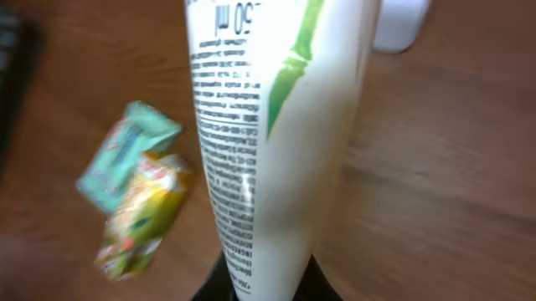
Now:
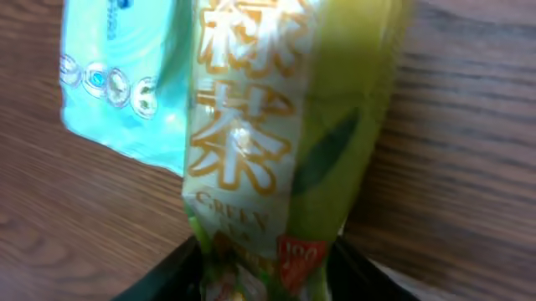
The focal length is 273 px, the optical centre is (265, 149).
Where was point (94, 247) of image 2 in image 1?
[72, 234]
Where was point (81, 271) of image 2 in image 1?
[60, 244]
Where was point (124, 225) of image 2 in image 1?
[90, 227]
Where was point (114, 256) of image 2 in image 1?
[80, 240]
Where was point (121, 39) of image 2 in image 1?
[117, 170]
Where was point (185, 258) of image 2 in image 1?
on the gripper
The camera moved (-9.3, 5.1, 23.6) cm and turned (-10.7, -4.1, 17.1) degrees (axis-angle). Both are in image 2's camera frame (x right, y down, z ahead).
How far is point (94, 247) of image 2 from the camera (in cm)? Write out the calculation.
In image 1: (72, 234)
Lens distortion: small
Corrected for the turn = (72, 234) rotated by (10.7, 4.1, -17.1) degrees = (132, 223)
Shift in x = 132 - 94 = 38 px
Pixels from centre = 132 - 265 = -133 px
Depth = (focal length * move right - pixels from centre * move ahead) / shift = (273 * (-9.3) - (-133) * 23.6) / 38 = (-2538.9 - (-3138.8)) / 38 = 599.9 / 38 = 15.8 cm
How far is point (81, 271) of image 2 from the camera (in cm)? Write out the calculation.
In image 1: (60, 244)
Lens distortion: small
Corrected for the turn = (60, 244) rotated by (10.7, 4.1, -17.1) degrees = (125, 234)
Shift in x = 125 - 81 = 44 px
Pixels from centre = 125 - 265 = -140 px
Depth = (focal length * move right - pixels from centre * move ahead) / shift = (273 * (-9.3) - (-140) * 23.6) / 44 = (-2538.9 - (-3304)) / 44 = 765.1 / 44 = 17.4 cm
